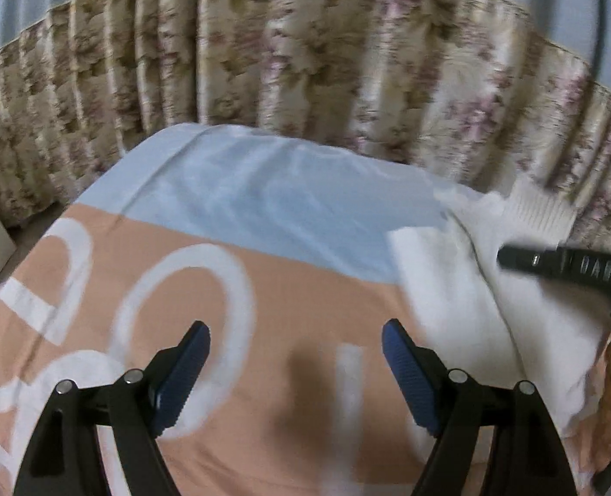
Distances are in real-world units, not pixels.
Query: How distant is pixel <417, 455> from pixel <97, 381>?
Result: roughly 218 mm
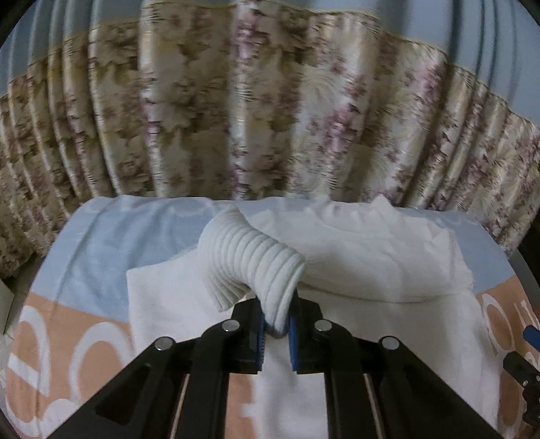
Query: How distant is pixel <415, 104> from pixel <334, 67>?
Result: roughly 227 mm
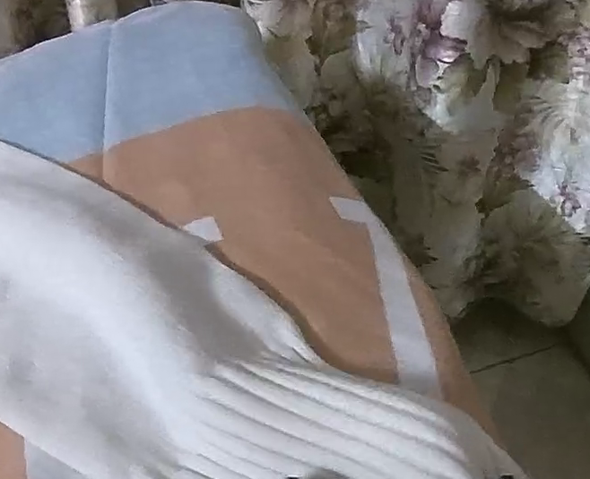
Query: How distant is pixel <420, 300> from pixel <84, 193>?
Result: roughly 141 mm
